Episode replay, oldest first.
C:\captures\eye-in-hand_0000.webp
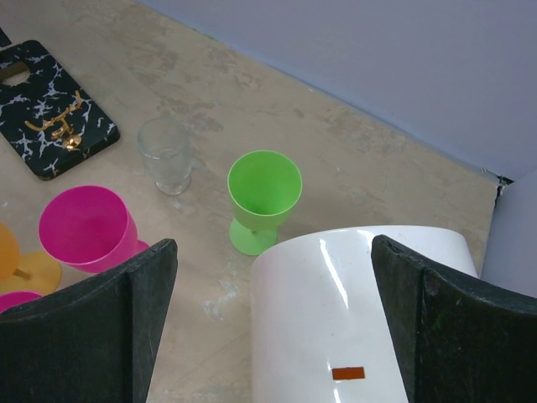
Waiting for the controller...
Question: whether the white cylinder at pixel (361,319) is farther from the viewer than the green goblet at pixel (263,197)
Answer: no

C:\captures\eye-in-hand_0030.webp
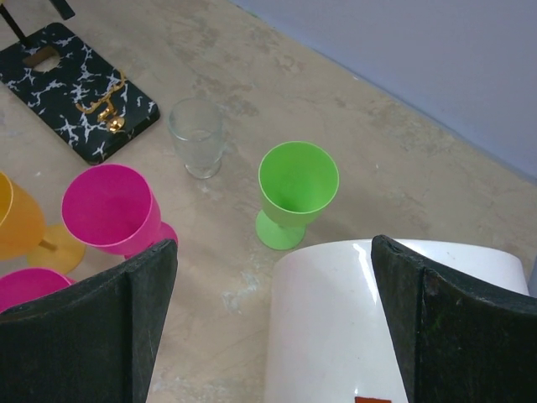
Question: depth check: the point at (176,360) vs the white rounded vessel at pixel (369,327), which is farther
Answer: point at (176,360)

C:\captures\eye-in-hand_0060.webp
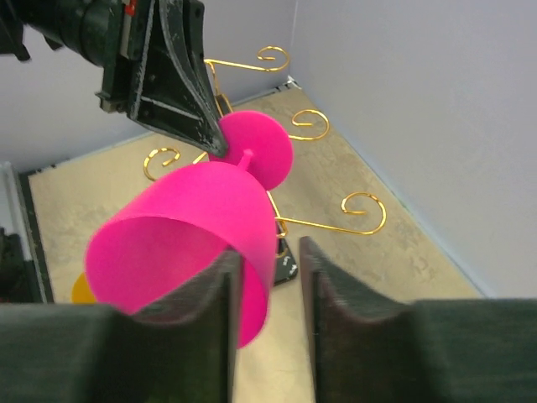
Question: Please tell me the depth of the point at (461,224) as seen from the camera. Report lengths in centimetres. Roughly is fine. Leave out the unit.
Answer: 63

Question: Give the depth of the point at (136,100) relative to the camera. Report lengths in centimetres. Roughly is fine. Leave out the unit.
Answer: 26

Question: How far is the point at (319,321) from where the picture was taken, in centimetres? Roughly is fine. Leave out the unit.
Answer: 9

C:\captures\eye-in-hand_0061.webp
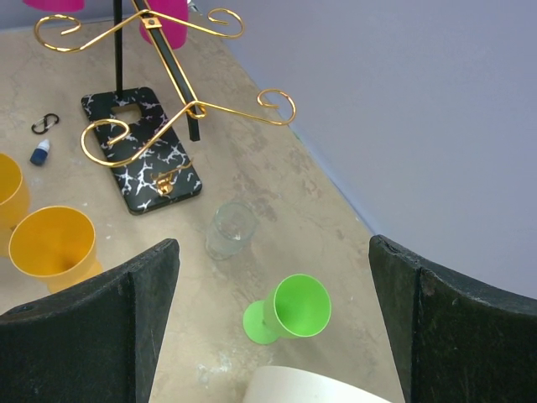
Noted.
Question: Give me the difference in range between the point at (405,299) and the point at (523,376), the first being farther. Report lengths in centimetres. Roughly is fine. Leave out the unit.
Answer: 5

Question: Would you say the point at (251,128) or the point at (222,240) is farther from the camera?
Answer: point at (251,128)

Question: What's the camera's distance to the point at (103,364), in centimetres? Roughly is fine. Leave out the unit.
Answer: 8

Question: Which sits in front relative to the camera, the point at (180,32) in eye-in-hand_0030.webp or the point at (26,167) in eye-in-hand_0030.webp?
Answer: point at (26,167) in eye-in-hand_0030.webp

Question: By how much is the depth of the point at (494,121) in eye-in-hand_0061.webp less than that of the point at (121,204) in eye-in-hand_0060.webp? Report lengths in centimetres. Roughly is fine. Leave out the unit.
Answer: 19

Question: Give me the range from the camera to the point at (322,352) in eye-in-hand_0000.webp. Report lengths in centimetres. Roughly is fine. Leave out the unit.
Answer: 24

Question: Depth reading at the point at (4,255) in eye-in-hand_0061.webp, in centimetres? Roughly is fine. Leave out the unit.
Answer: 48

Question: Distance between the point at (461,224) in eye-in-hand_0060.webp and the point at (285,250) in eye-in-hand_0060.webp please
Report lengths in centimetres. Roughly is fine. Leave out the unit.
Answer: 35

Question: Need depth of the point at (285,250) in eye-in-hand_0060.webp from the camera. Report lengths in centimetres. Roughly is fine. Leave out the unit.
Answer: 64

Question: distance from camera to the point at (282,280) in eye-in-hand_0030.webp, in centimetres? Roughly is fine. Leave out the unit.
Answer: 29

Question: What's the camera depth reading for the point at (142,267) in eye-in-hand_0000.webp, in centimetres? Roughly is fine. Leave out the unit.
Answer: 11

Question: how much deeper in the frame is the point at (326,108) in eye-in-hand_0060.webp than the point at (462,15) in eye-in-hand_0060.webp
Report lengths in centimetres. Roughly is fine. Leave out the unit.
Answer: 38

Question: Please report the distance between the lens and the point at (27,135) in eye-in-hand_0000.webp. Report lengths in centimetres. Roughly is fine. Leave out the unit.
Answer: 51

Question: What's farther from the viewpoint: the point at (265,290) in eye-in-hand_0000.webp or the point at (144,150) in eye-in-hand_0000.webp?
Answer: point at (144,150) in eye-in-hand_0000.webp

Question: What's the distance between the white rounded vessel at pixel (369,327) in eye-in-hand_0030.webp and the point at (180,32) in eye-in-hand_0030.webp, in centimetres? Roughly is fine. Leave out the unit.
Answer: 61

